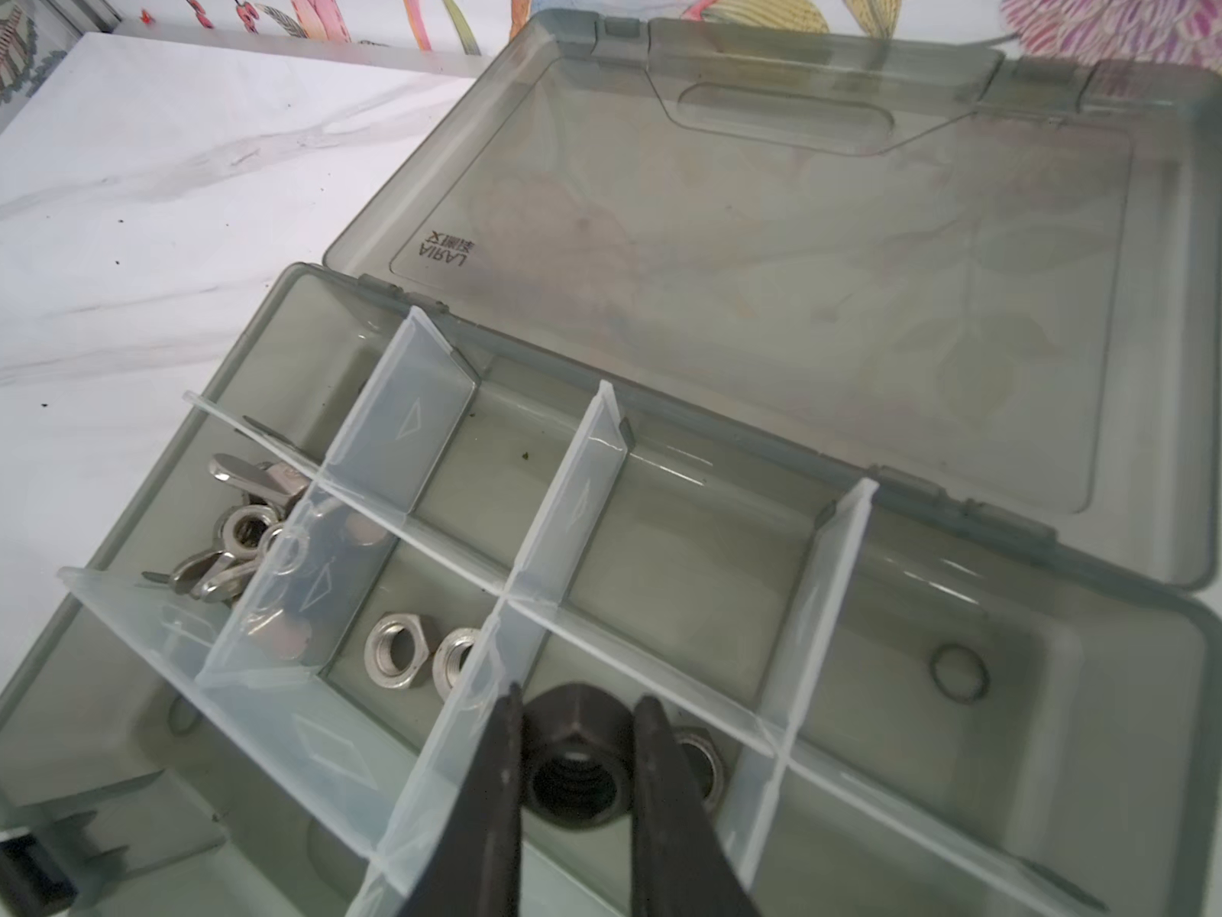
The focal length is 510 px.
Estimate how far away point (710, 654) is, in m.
0.169
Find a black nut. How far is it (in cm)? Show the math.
Location: (577, 720)
Edges: (578, 683), (578, 829)
Size in the image = 829 − 683 = 146 px
Actual size ≈ 2.2 cm
Depth = focal length × actual size ÷ size in the image = 510 × 2.2 ÷ 146 = 7.7 cm
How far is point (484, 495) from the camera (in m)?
0.207
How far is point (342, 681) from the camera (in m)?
0.195
